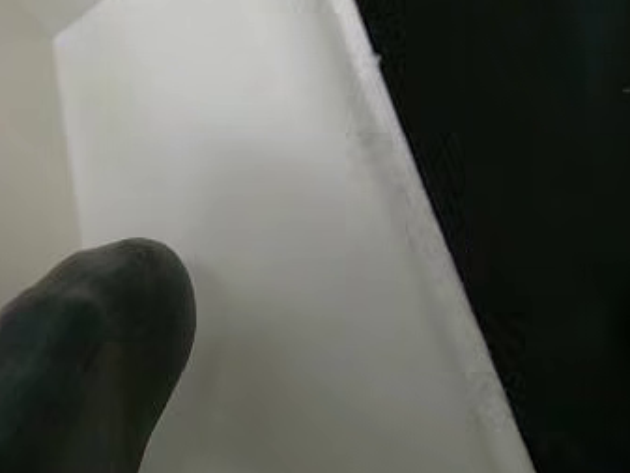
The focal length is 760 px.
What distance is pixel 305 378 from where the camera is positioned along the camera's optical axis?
0.106 metres

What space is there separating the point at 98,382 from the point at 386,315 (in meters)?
0.045

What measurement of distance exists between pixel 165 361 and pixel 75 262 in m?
0.015

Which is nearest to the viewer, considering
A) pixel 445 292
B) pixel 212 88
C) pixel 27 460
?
pixel 27 460

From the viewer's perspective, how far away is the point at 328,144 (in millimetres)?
123

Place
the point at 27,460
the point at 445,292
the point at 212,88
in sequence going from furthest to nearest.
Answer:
the point at 212,88 > the point at 445,292 > the point at 27,460

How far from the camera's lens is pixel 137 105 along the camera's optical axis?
0.148m

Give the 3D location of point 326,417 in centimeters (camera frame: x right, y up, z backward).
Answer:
(0.1, -2.4, -10.2)

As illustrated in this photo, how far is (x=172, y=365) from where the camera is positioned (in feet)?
0.301

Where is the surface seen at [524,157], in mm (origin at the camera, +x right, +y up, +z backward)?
(31, 12, -112)

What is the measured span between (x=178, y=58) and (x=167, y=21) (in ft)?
0.035

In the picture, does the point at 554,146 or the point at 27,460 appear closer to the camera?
the point at 27,460

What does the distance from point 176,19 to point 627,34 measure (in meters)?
0.085

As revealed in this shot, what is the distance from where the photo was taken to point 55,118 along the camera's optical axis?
0.492 ft

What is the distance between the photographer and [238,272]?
12.0 cm

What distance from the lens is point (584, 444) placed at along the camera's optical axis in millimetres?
89

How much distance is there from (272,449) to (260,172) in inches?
1.86

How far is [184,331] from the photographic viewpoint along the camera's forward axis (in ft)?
0.317

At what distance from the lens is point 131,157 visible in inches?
5.66

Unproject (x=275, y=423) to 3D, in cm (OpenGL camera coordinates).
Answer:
(-0.5, -2.5, -10.4)

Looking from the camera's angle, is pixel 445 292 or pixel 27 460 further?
pixel 445 292

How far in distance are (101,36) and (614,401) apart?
4.76 inches

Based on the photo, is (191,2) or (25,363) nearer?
(25,363)
